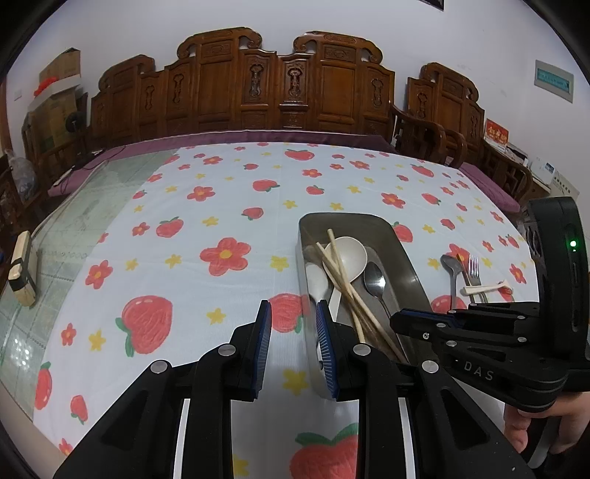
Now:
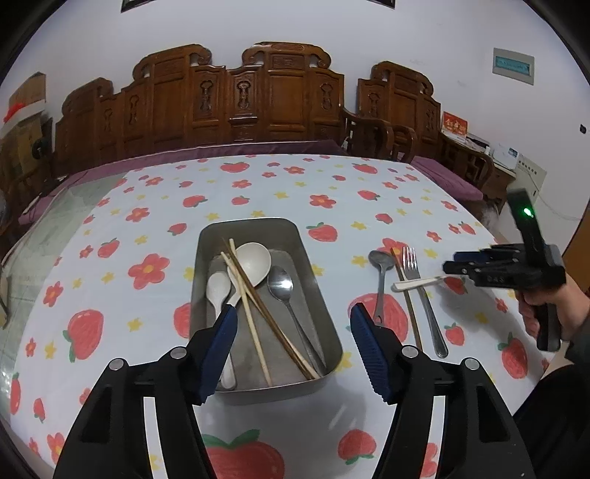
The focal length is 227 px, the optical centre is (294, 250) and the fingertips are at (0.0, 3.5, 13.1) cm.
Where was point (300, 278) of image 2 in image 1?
[389, 276]
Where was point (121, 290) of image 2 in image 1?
[192, 276]
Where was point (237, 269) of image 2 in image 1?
[336, 261]
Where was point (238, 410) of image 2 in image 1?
[341, 404]
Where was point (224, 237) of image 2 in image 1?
[320, 227]
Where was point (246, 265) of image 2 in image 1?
[344, 259]
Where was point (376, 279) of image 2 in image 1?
[448, 282]
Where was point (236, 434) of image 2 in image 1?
[338, 430]
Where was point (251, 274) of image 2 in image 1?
[348, 268]
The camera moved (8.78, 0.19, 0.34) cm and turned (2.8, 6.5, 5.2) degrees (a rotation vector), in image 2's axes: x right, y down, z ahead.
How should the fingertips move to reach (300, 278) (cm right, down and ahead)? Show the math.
In image 1: (389, 276)
Lens distortion: too large to triangulate
Depth by eye ≈ 28.1 cm
Right of the camera = (x − centre x) × depth ÷ focal length = (300 − 294) × 28.1 ÷ 227 = 0.7 cm
Down from the camera = (y − centre y) × depth ÷ focal length = (278 − 250) × 28.1 ÷ 227 = 3.5 cm
Offset = (right, down, depth) − fingertips = (0.7, 3.5, 28.1) − (0.0, 3.5, 13.1) = (0.7, 0.0, 15.0) cm
Would closing now pinch that exact spot? no
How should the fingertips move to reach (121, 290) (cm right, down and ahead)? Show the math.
In image 1: (192, 276)
Lens distortion: too large to triangulate
Depth by eye ≈ 24.5 cm
Right of the camera ≈ -24.1 cm
Down from the camera ≈ 5.6 cm
Offset = (right, down, depth) − fingertips = (-24.1, 5.6, 24.5) − (0.0, 3.5, 13.1) = (-24.1, 2.1, 11.4) cm
Would closing now pinch that exact spot? no
